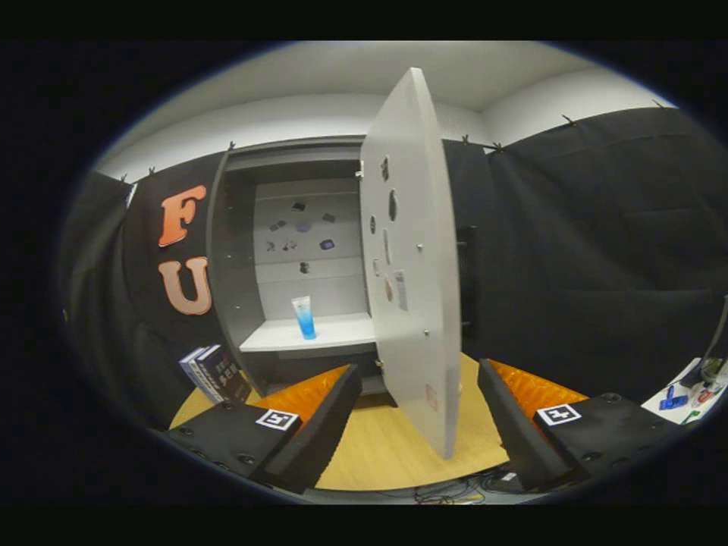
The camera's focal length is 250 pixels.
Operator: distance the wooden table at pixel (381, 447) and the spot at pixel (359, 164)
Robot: About 88.7 cm.
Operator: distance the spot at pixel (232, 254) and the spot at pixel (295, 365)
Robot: About 49.8 cm.
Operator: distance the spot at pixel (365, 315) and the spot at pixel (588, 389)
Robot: About 113.8 cm.
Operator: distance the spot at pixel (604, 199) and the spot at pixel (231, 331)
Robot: About 140.5 cm.
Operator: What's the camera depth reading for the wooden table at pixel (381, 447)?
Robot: About 48.4 cm.
